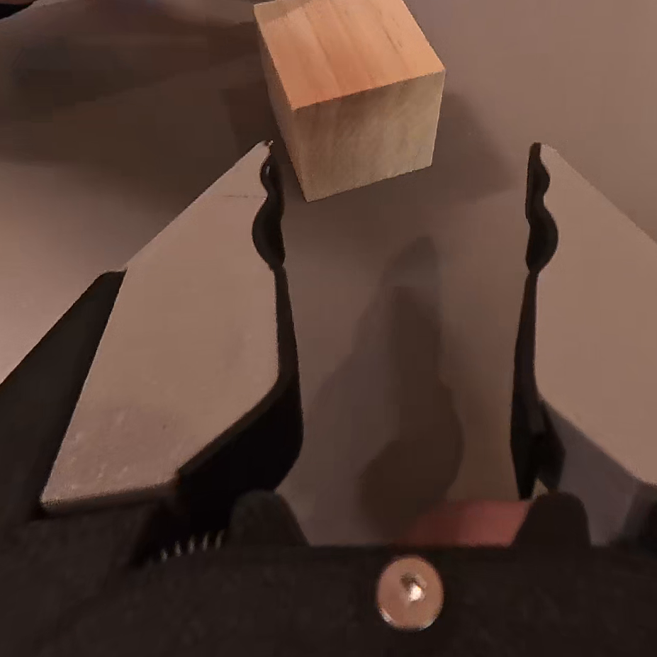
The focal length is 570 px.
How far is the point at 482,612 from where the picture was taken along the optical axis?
0.054 m

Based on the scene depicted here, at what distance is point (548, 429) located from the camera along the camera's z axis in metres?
0.071

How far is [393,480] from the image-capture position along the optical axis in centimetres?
17.3

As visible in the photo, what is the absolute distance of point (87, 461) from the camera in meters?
0.073

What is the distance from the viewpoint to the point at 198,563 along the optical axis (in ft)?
0.196

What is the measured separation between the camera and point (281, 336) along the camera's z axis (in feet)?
0.277

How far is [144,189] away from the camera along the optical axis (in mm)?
214
